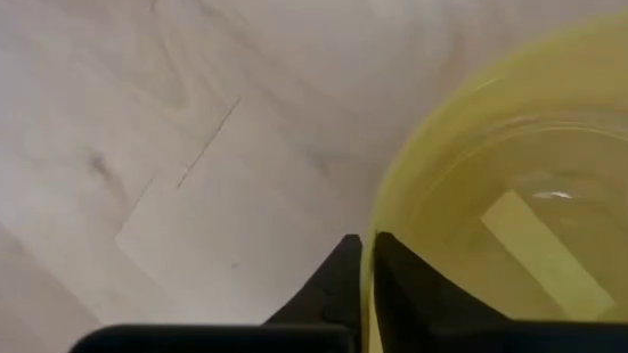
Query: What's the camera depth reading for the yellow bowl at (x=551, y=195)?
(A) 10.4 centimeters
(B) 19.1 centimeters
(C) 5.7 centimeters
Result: A
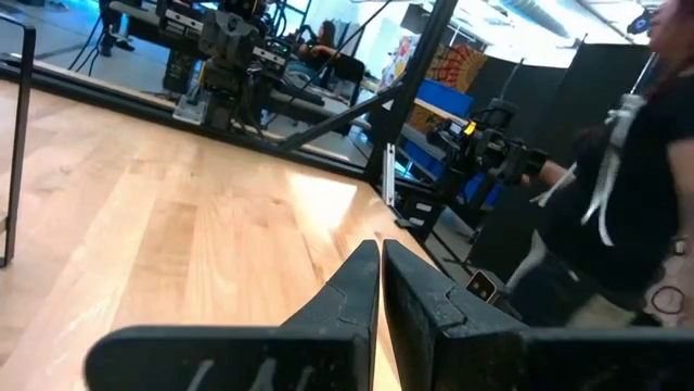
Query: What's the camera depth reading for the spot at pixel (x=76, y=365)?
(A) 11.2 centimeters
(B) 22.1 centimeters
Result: B
